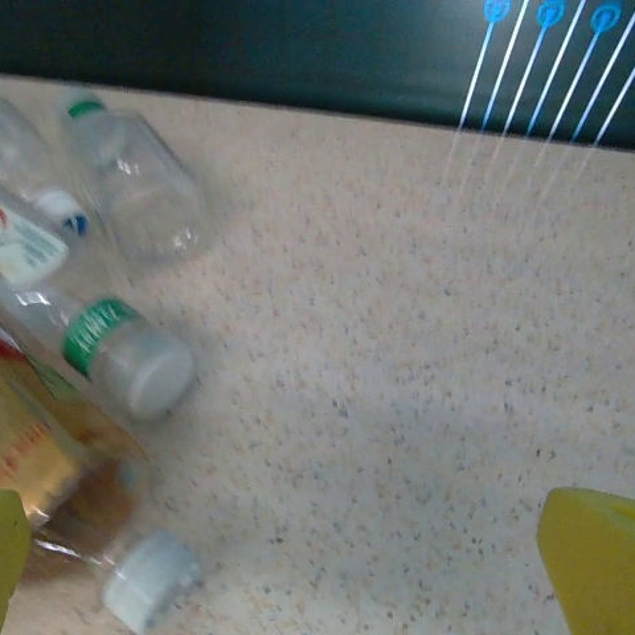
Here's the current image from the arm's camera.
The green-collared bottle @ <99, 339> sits 0.158 m from the gripper's fingertips.
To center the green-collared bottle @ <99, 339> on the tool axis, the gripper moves 0.078 m left and 0.035 m down.
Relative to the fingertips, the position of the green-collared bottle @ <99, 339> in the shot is higher.
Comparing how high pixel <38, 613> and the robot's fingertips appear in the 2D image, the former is lower.
